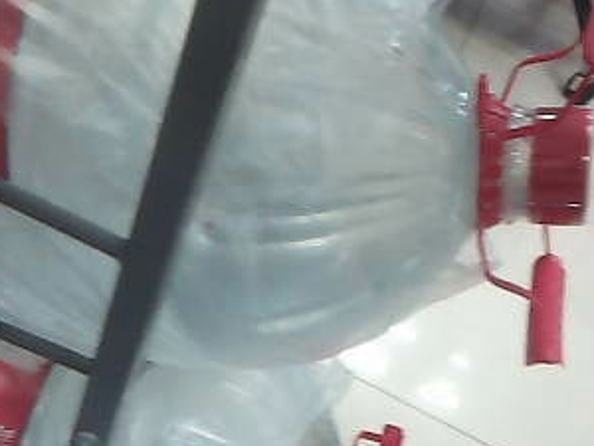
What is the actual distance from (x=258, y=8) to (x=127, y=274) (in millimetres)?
136

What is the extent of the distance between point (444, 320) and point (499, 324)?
91 mm

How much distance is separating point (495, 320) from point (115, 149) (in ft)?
3.152

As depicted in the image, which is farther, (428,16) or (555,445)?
(555,445)

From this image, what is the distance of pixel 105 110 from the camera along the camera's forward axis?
42.7 cm

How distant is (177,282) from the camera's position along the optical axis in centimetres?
43.4

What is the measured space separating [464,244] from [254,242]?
0.123 meters

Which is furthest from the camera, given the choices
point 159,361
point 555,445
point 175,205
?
point 555,445

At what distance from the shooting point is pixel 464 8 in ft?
6.676

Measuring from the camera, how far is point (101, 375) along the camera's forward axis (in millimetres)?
429

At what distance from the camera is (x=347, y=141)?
42.3 cm

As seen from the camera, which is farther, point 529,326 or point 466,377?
point 466,377

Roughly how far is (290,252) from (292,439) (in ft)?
0.868

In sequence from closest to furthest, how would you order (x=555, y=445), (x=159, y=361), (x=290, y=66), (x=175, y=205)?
(x=175, y=205) < (x=290, y=66) < (x=159, y=361) < (x=555, y=445)

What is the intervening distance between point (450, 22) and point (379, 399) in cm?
110.0

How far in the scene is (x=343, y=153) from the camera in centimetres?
42.3

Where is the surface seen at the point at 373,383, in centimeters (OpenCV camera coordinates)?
(9.6, 20.2, 111.9)

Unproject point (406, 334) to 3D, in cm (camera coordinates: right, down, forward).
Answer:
(14.9, 15.0, 120.8)

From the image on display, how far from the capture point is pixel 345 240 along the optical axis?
0.435m

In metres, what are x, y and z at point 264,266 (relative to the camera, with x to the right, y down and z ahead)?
(-0.016, 0.021, 0.431)

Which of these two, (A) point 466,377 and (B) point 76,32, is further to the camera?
(A) point 466,377

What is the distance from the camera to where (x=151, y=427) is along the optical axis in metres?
0.609

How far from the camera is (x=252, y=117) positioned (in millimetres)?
413
